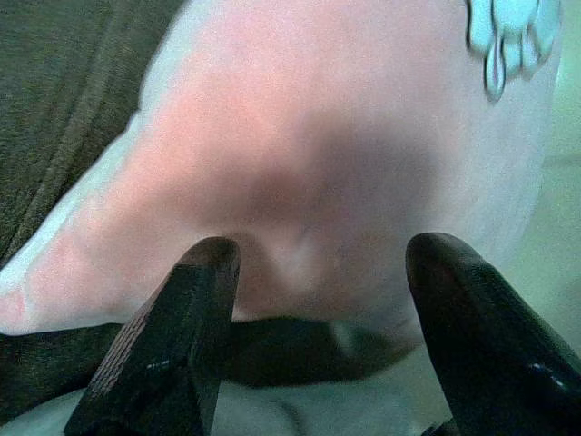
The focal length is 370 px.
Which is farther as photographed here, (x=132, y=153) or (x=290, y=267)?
(x=290, y=267)

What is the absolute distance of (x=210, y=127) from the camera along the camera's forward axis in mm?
105

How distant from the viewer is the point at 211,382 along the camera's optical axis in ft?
0.244

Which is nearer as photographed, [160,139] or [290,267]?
[160,139]

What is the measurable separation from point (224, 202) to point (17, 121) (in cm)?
6.7

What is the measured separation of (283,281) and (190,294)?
6.8 cm

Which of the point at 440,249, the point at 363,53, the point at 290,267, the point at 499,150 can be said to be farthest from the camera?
the point at 499,150

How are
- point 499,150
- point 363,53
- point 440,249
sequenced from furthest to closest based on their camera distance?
1. point 499,150
2. point 363,53
3. point 440,249

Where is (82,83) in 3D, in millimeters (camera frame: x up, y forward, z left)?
(43, 117, 67)

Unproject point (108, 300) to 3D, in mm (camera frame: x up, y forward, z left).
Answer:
(-28, 125, 63)

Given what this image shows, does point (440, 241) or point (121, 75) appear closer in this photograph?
point (440, 241)

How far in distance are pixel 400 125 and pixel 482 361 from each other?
0.259ft

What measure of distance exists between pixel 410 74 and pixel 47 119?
0.116 metres

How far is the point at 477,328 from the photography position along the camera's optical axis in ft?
0.223

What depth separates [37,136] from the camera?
116 mm

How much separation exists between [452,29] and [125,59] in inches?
4.27

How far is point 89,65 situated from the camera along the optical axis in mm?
117

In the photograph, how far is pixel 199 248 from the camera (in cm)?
9.9

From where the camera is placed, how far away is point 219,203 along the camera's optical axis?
0.112m

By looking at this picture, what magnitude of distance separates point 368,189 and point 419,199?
0.082 feet

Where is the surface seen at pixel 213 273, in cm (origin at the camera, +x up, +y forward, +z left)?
(-1.2, 8.2, 1.7)

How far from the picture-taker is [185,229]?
0.376 ft

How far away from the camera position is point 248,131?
106mm
